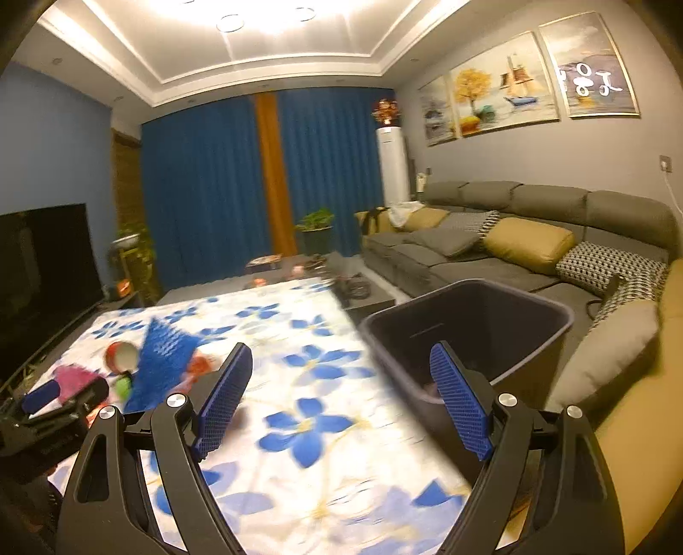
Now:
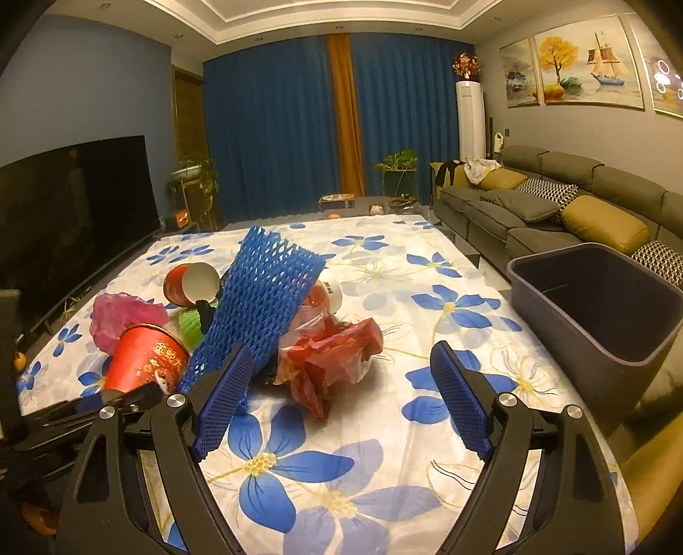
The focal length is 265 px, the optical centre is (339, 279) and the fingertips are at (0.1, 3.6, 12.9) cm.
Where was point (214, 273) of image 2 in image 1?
[135, 349]
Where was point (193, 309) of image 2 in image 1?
[125, 377]
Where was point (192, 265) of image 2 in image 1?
[121, 343]
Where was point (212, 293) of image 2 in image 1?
[134, 365]
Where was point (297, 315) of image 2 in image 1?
[181, 380]
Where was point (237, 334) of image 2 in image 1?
[147, 394]
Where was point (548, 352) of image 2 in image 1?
[396, 392]
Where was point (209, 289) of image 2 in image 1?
[132, 362]
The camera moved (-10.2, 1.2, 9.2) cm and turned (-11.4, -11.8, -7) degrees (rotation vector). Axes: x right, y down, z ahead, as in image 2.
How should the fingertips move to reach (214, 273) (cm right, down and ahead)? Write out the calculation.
Match in image 1: (135, 349)
Lens distortion: too large to triangulate
Estimated depth ≈ 30.0 cm
Right of the camera ≈ -15.4 cm
Down from the camera ≈ -0.8 cm
Offset = (right, down, depth) − fingertips = (-15.4, -0.8, 30.0) − (0.1, 3.6, 12.9) = (-15.5, -4.4, 17.1) cm
Would closing now pinch that exact spot? no
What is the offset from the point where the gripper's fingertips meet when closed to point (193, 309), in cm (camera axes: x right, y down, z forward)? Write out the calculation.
Match in image 1: (125, 377)
Lens distortion: too large to triangulate
Estimated depth ≈ 28.1 cm
Right of the camera ≈ -17.5 cm
Down from the camera ≈ 3.5 cm
Offset = (right, down, depth) − fingertips = (-17.5, 3.5, 28.1) − (0.1, 3.6, 12.9) = (-17.6, -0.1, 15.2) cm
Would closing now pinch that exact spot? no
